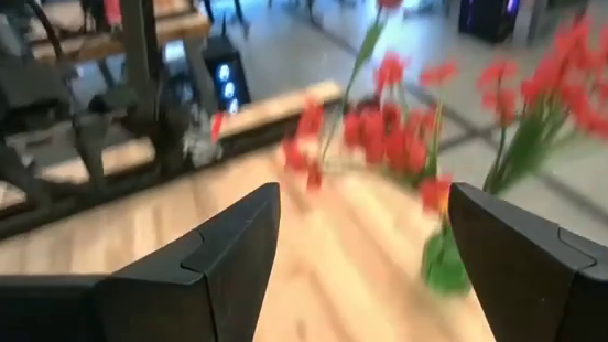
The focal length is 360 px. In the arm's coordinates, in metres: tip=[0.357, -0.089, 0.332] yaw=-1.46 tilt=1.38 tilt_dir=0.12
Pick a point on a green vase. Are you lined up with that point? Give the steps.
Green vase: at (445, 277)
Where the gripper would land if lowered straight down: below the image
Gap right in the image: about 0.089 m
Gap up in the image: about 0.185 m
Image right, in the arm's axes = (cos(yaw), sin(yaw)) = (cos(-1.46), sin(-1.46)) = (0.111, -0.994)
Image up, in the arm's axes = (-sin(yaw), cos(yaw)) = (0.994, 0.111)
Move = gap right * image right + gap up * image up = 0.089 * (0.111, -0.994) + 0.185 * (0.994, 0.111) = (0.194, -0.068) m
New position = tip + move = (0.357, -0.089) + (0.194, -0.068) = (0.551, -0.157) m
Length of the move = sqrt(0.194^2 + (-0.068)^2) = 0.206 m
Lined up (within 0.02 m)? 0.206 >= 0.02, so no
